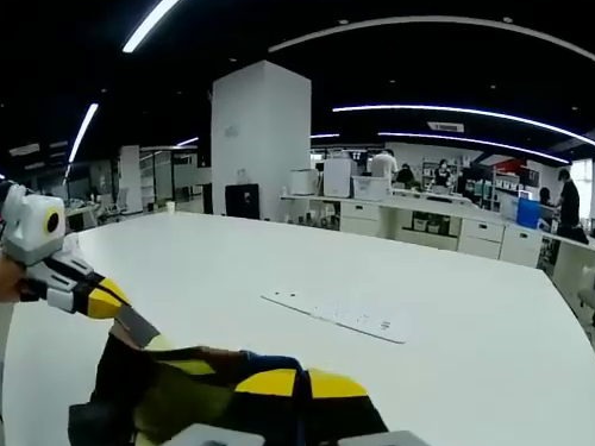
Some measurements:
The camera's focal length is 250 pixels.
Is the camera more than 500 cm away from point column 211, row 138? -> No.
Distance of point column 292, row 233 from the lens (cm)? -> 102.4
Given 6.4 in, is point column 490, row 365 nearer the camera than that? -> No.
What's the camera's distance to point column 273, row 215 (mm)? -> 3045
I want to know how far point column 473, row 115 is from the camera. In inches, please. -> 169.6
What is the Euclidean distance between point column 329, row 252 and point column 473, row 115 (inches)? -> 230.3
